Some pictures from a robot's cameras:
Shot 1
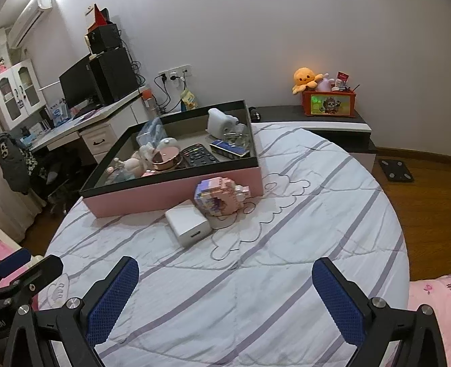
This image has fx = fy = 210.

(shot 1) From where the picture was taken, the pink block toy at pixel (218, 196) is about twenty-three centimetres away.
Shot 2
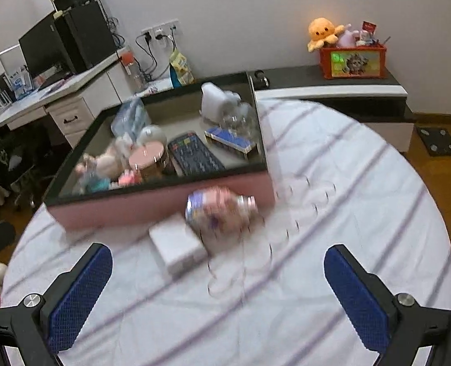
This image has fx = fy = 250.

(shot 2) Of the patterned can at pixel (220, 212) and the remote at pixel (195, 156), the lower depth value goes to the patterned can.
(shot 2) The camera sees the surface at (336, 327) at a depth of fifteen centimetres.
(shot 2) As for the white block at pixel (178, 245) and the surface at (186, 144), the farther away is the surface at (186, 144).
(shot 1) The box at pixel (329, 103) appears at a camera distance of one hundred five centimetres.
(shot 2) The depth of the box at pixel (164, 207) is twenty-five centimetres.
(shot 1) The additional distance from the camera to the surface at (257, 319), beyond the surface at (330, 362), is five centimetres.
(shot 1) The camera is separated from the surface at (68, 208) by one hundred sixty-one centimetres.
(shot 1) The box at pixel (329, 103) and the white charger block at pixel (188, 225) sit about one hundred seventeen centimetres from each other.
